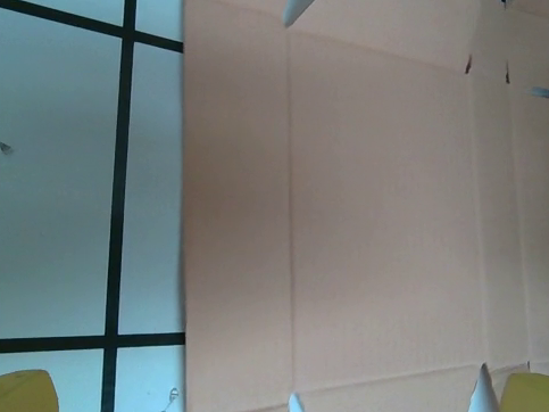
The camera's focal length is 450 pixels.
Seen from the camera, the paper box near (x=388, y=205) lies at a depth of 20 centimeters.
Between the spot at (x=308, y=279) and the spot at (x=305, y=400), the distance is 4 centimeters.
Checking the spot at (x=308, y=279) against the spot at (x=135, y=126), the one with less depth is the spot at (x=135, y=126).
Seen from the camera, of the spot at (x=305, y=400) and the spot at (x=449, y=301) the further one is the spot at (x=449, y=301).
The range from the camera to the spot at (x=238, y=42) is 17 centimeters.
The spot at (x=401, y=385) is at a depth of 19 centimeters.
The picture puts the spot at (x=446, y=165) at a depth of 22 centimeters.
